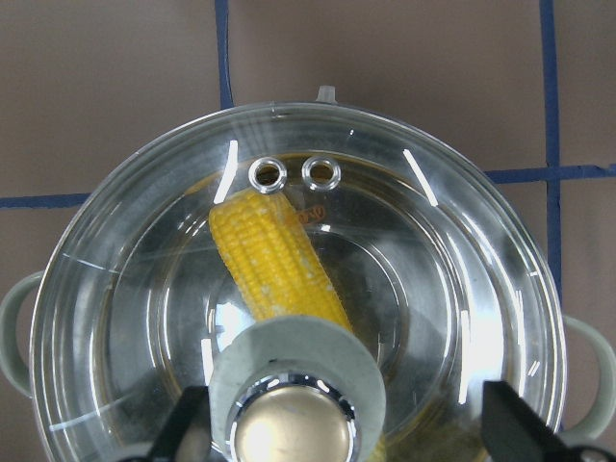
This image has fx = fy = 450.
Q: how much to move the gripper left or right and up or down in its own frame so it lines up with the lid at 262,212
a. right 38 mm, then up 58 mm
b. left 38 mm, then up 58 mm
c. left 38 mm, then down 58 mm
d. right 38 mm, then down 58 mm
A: b
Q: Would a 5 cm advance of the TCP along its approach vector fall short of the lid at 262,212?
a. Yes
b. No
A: a
